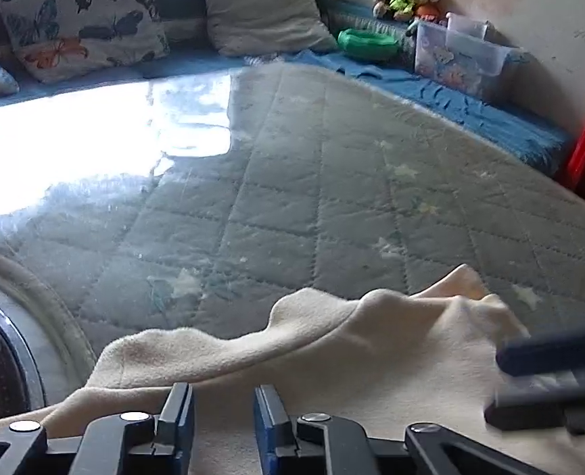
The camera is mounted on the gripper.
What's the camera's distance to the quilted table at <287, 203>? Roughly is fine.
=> 13 inches
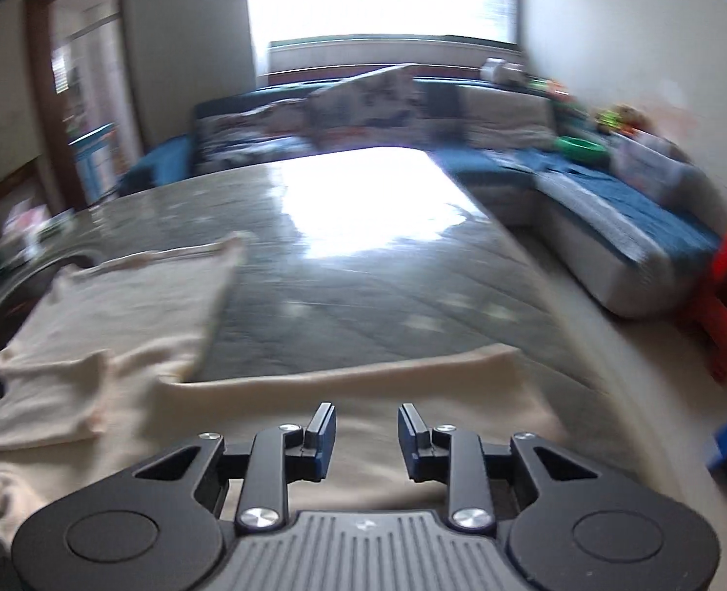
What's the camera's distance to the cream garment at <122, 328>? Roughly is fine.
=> 11 inches
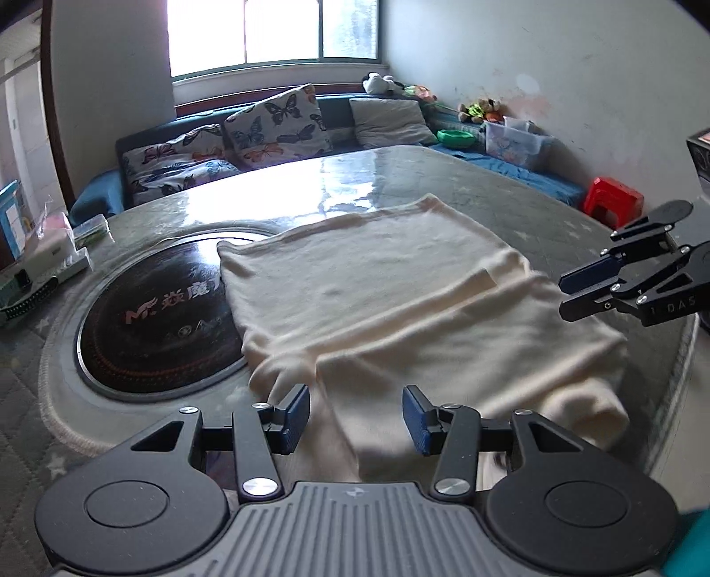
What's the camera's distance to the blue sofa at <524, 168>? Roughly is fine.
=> 71 inches
